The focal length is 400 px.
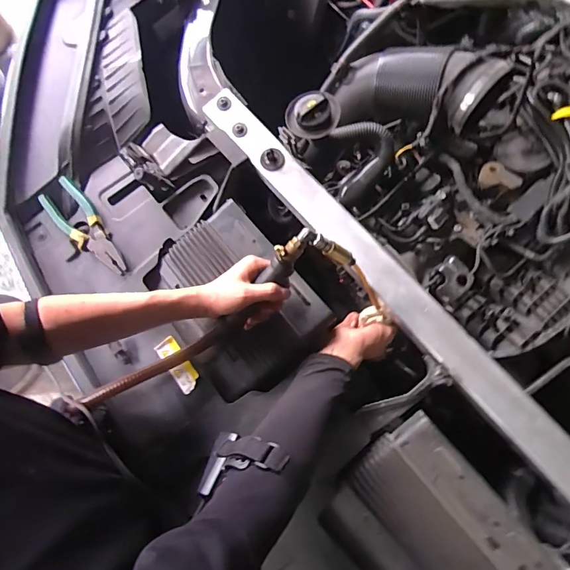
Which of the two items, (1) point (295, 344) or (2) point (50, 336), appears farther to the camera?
(1) point (295, 344)

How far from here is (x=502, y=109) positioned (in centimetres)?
68.5

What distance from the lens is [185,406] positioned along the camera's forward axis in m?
0.530

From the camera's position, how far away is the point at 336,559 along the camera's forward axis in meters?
0.475

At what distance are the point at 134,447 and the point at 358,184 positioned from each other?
0.504 m

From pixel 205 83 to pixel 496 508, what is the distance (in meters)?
0.720

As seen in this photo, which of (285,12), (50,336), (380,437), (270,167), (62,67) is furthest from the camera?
(285,12)

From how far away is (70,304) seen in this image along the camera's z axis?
43.4cm

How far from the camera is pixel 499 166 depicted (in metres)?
0.639

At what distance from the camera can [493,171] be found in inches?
25.17

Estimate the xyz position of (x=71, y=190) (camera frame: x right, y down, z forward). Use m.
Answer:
(-0.325, -0.143, 0.601)

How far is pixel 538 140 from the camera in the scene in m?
0.647

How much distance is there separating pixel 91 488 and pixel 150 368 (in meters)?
0.169

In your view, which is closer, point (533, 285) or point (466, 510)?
point (466, 510)

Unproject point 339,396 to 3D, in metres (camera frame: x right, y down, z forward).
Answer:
(0.062, 0.129, 0.458)

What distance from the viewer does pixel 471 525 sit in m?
0.452

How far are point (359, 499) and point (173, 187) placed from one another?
500 millimetres

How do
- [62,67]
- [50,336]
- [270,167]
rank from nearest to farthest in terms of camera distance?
[50,336], [270,167], [62,67]

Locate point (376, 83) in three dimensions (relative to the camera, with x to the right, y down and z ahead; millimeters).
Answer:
(143, -313, 616)

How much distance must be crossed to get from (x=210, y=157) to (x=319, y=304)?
11.17 inches

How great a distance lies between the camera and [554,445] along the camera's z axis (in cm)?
47.3

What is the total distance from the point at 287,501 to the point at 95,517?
0.163 meters

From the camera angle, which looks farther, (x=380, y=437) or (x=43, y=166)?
(x=43, y=166)
